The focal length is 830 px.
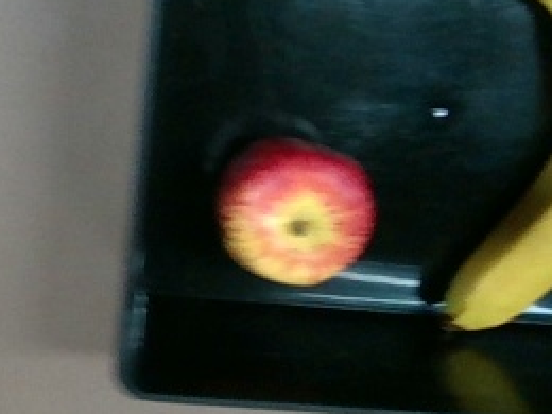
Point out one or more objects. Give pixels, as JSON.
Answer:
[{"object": "box", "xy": [158, 77]}]

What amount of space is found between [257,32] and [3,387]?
0.795ft

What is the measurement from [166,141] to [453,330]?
18.5cm

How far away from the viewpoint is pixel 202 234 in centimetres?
44.8

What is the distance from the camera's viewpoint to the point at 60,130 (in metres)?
0.419

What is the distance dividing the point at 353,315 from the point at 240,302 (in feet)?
0.204

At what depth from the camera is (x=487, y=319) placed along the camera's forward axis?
450mm

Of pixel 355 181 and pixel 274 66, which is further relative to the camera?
pixel 274 66

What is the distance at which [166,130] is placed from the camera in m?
0.428

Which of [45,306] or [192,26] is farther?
[45,306]

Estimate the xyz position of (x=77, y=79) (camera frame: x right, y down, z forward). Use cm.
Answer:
(-10.2, -6.6, 41.3)

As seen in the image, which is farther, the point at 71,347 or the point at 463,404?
the point at 71,347

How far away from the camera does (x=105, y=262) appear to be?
0.444 metres

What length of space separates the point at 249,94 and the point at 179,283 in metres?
0.110

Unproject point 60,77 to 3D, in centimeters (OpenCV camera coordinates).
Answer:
(-11.1, -6.7, 41.1)

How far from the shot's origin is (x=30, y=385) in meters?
0.455

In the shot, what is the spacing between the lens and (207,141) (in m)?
0.433

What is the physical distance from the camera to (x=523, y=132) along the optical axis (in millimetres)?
461
